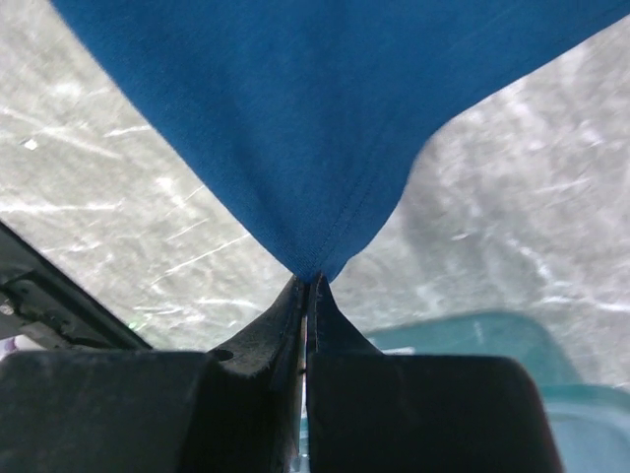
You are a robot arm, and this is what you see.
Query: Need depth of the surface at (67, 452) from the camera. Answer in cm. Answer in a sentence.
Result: The camera sees the surface at (67, 452) at a depth of 2.9 cm.
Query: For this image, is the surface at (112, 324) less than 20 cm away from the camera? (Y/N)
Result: N.
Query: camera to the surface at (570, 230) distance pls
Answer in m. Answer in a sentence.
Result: The z-distance from the camera to the surface at (570, 230) is 0.230 m.
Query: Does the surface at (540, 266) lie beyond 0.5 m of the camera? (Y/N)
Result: N.
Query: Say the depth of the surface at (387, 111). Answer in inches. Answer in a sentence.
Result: The camera is separated from the surface at (387, 111) by 6.9 in.
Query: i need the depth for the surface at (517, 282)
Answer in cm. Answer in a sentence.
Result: Relative to the camera, the surface at (517, 282) sits at a depth of 26.0 cm.
